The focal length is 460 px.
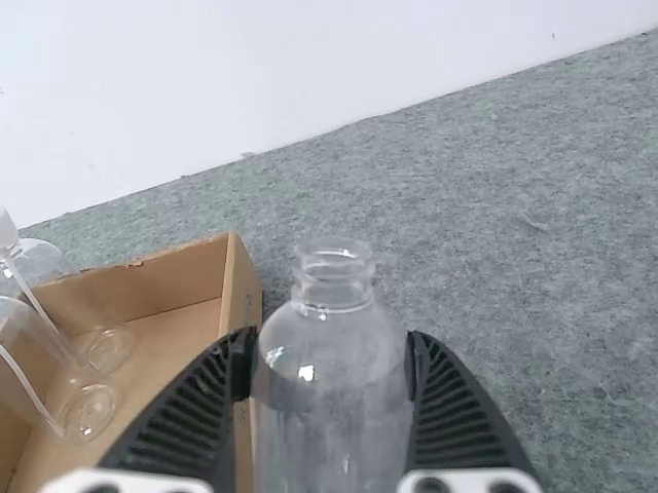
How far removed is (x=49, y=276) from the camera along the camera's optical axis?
0.269 metres

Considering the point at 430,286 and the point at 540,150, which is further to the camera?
the point at 540,150

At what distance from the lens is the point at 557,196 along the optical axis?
1.081 feet

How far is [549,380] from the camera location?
0.766 feet

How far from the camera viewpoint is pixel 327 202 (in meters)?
0.389

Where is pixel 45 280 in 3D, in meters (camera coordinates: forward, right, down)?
(0.268, -0.168, 0.019)

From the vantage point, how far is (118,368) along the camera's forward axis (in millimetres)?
303

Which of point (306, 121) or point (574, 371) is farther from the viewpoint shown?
point (306, 121)

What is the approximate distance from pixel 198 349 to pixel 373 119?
29.4 cm

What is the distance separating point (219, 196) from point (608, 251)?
1.050 feet

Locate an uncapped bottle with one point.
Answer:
(331,293)

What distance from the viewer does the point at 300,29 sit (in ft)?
1.364

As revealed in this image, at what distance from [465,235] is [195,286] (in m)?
0.190

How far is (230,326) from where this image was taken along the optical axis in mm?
241

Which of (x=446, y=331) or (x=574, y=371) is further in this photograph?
(x=446, y=331)

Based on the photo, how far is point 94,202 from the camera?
1.579 ft

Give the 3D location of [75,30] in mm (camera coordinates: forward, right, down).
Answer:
(381, -216, -179)

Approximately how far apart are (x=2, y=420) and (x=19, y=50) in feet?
0.973
